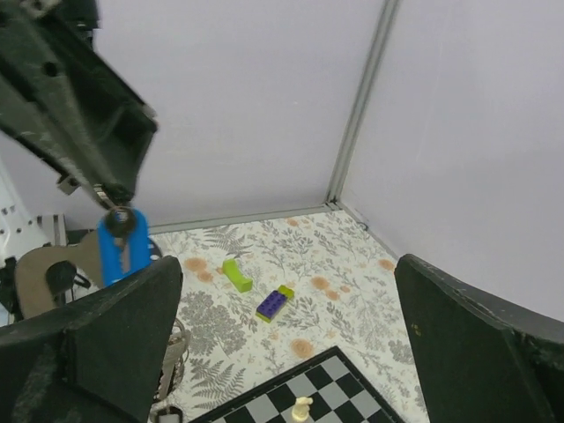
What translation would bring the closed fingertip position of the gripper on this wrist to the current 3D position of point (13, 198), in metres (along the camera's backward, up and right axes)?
(-0.354, 0.037, -0.355)

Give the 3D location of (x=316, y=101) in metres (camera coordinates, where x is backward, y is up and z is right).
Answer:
(-0.973, 0.279, 0.089)

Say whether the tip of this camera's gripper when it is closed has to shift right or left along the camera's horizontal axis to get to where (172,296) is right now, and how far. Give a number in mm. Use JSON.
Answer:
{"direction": "left", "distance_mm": 42}

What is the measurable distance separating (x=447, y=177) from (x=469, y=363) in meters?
0.812

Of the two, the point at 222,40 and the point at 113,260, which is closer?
the point at 113,260

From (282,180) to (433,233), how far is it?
0.419 metres

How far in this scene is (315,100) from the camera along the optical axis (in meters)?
0.969

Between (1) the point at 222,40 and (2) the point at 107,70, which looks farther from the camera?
(1) the point at 222,40

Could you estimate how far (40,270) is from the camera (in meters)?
0.513

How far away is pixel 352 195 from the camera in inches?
43.84

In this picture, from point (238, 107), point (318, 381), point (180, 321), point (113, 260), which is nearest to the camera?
point (113, 260)

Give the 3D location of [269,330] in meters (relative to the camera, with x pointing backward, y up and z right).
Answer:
(-0.679, -0.214, -0.023)

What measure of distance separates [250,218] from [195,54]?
408 mm

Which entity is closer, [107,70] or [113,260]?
[113,260]

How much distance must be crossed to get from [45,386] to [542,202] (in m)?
0.778

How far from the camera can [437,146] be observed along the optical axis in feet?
2.755

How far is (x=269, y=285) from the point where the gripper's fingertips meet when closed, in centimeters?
64.1

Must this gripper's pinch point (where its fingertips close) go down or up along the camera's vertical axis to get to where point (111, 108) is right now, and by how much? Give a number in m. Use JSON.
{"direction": "up", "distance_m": 0.082}

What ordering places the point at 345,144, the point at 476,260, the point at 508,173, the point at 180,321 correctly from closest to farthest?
the point at 180,321
the point at 508,173
the point at 476,260
the point at 345,144

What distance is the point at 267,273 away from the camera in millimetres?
807

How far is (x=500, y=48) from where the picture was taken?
2.275ft

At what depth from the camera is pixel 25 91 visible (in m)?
0.200

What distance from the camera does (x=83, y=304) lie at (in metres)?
0.096

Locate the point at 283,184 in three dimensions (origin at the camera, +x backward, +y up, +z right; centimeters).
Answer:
(-107.4, 7.5, 0.4)

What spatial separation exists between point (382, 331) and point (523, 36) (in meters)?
0.591

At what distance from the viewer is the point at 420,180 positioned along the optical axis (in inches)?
35.02

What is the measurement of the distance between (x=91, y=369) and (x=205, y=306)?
63.9 centimetres
